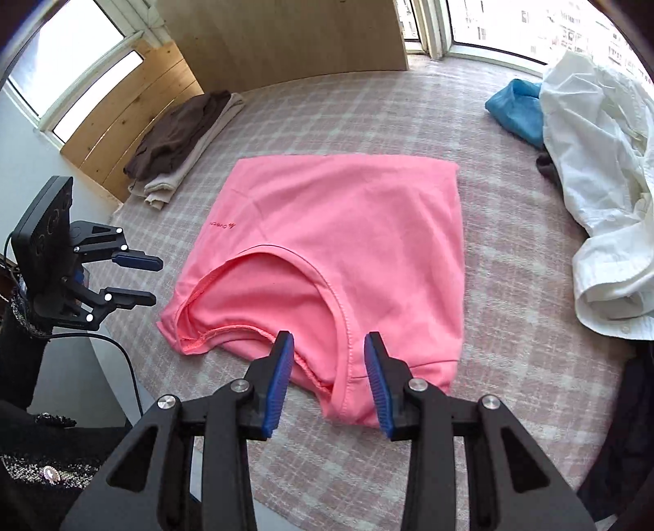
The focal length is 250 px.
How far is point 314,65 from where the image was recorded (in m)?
0.372

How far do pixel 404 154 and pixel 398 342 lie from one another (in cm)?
18.2

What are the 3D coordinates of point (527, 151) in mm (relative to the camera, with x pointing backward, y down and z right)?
(-177, -127, 208)

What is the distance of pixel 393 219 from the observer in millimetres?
179

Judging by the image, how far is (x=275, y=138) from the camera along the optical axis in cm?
30.1

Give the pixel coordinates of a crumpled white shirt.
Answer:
[605, 163]

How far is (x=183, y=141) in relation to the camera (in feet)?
1.098

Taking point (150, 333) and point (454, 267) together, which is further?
point (150, 333)

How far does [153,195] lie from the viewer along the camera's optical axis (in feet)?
1.111

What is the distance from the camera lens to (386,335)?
0.484ft

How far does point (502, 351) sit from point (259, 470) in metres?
0.208

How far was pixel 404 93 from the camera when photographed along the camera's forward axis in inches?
10.36

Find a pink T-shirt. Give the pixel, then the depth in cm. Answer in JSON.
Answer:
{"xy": [348, 228], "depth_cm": 18.9}

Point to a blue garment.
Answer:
(517, 109)

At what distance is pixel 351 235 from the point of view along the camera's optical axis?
186mm

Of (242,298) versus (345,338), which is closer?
(345,338)

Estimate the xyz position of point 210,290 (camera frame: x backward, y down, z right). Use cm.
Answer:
(-20.3, 1.6, -10.3)

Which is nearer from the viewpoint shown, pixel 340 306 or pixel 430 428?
pixel 430 428

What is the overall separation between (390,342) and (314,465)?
111mm

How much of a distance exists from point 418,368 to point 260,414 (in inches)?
3.73
